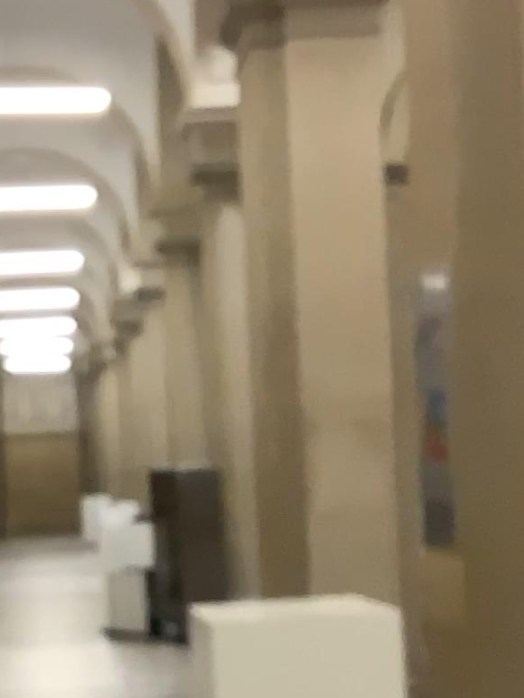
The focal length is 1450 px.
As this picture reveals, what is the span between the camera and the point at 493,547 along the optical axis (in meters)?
4.58

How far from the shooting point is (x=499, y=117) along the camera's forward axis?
4697 millimetres

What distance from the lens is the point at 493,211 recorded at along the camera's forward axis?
466 centimetres

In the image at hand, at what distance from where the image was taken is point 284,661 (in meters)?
4.45

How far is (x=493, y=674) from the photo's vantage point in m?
4.60

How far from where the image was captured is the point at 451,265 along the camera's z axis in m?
4.70
